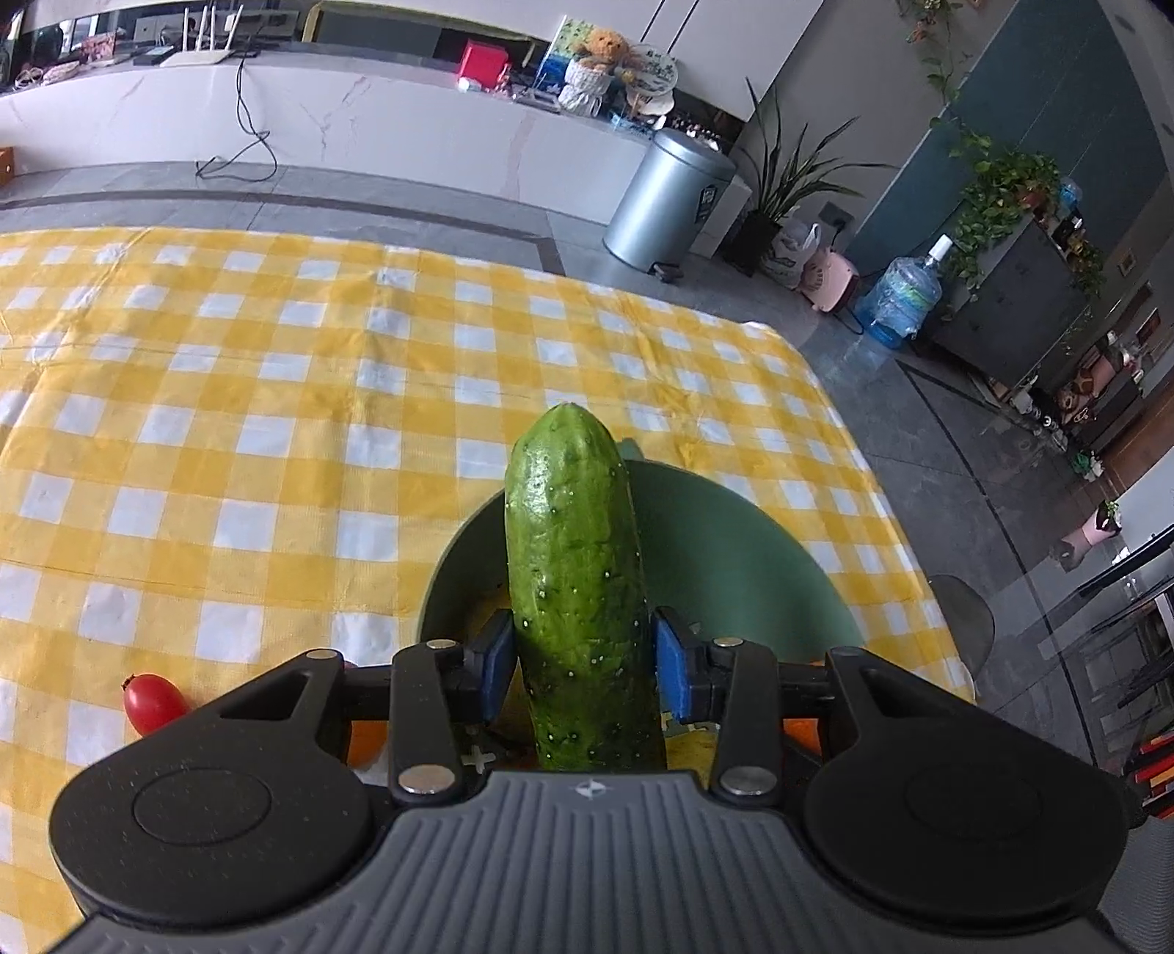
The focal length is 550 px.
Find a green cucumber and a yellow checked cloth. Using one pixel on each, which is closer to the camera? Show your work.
Green cucumber: at (572, 548), depth ≈ 12.0 cm
Yellow checked cloth: at (250, 439), depth ≈ 25.2 cm
Comparison: 12.0 < 25.2
Closer: green cucumber
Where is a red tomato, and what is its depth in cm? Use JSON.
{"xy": [152, 704], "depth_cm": 14.3}
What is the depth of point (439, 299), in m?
0.384
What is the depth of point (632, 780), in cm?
6.1
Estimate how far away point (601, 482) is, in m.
0.122
